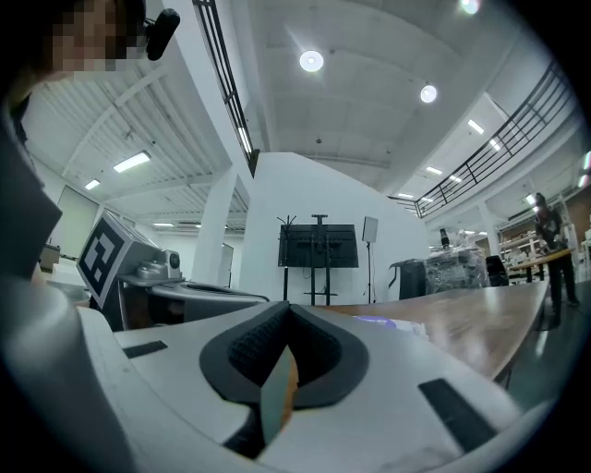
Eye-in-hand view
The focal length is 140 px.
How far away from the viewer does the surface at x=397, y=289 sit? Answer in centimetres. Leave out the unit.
171.3

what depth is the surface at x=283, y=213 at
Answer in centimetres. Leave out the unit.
249.5

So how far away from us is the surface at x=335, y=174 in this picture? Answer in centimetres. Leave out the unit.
279.5

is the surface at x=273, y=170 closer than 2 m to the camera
No.

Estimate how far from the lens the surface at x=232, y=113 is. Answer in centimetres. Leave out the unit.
172.9

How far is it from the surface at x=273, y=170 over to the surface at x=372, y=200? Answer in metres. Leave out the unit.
2.164

